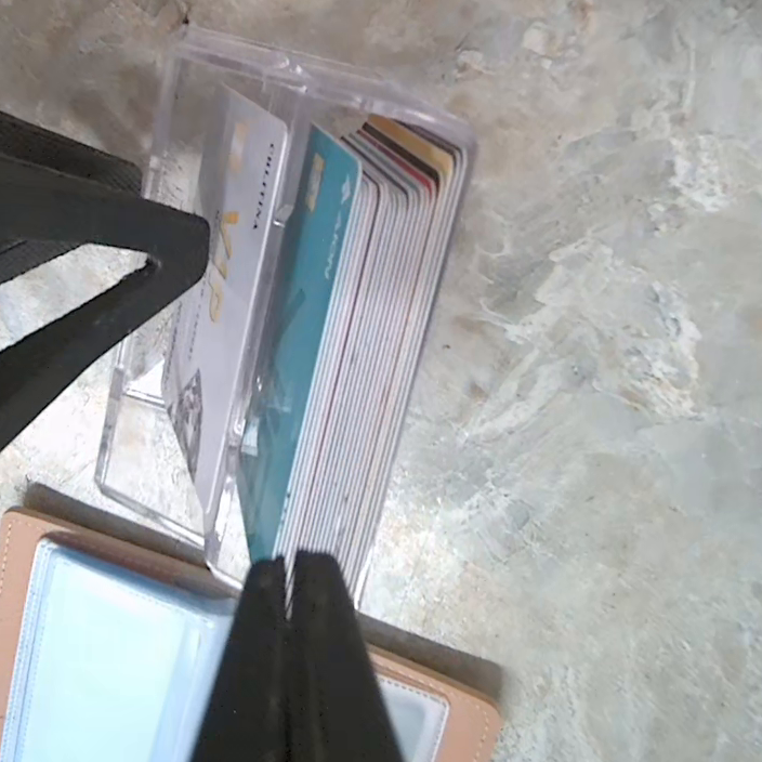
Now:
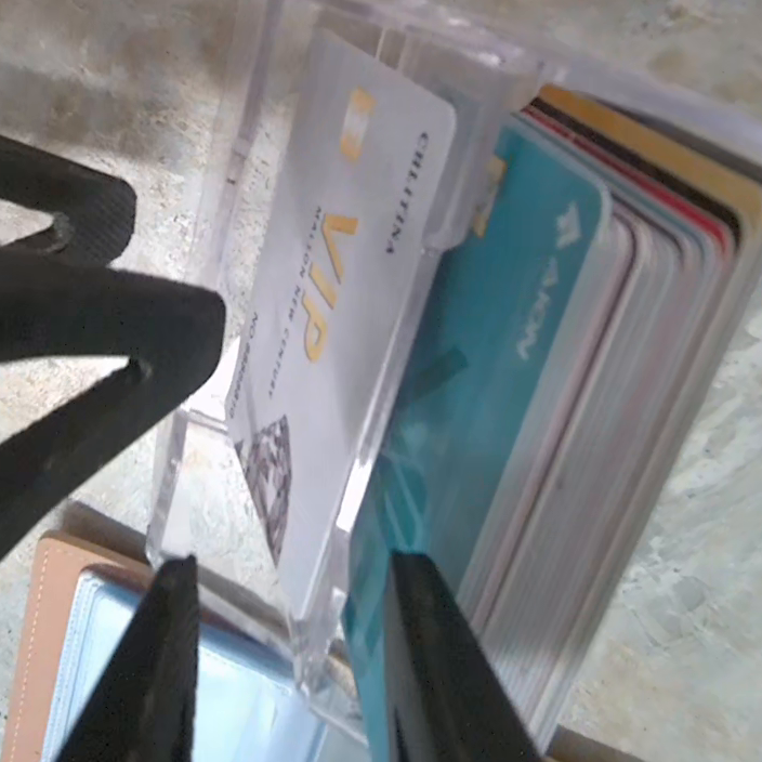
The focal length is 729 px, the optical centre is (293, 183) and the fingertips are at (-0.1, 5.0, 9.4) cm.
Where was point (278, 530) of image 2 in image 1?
[194, 455]
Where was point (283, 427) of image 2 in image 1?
[197, 378]
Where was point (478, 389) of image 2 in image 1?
[310, 310]
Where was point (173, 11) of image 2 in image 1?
[107, 77]
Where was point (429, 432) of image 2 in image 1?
[288, 350]
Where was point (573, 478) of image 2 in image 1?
[359, 353]
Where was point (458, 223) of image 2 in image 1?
[290, 200]
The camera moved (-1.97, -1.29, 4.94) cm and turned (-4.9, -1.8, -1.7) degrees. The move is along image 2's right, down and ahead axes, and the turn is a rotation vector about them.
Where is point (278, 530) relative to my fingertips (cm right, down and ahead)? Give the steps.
Match in image 1: (194, 455)
Lens distortion: small
Without the rotation = (194, 455) rotated by (4.9, 1.8, 1.7) degrees = (213, 383)
Disparity in y = 383 - 530 = -147 px
Pixels from centre = 383 - 183 = 200 px
Depth = (focal length * move down - pixels from centre * move ahead) / disparity = (729 * (-1.29) - 200 * 4.94) / (-147) = (-940.41 - 988) / (-147) = -1928.41 / (-147) = 13.1 cm
Right of the camera ≈ -0.2 cm
Down from the camera ≈ 5.8 cm
Offset = (right, down, depth) - fingertips = (-0.2, 5.8, 13.1) - (-0.1, 5.0, 9.4) = (-0.1, 0.8, 3.7) cm
Between the fingers? no
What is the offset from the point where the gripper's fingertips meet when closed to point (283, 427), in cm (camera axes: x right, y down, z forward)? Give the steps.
Match in image 1: (197, 378)
Lens distortion: small
Without the rotation = (197, 378) rotated by (4.9, 1.8, 1.7) degrees = (217, 309)
Disparity in y = 309 - 427 = -118 px
Pixels from centre = 309 - 183 = 126 px
Depth = (focal length * move down - pixels from centre * move ahead) / disparity = (729 * (-1.29) - 126 * 4.94) / (-118) = (-940.41 - 622.44) / (-118) = -1562.85 / (-118) = 13.2 cm
Right of the camera ≈ -0.2 cm
Down from the camera ≈ 4.1 cm
Offset = (right, down, depth) - fingertips = (-0.2, 4.1, 13.2) - (-0.1, 5.0, 9.4) = (-0.1, -0.9, 3.8) cm
Between the fingers? no
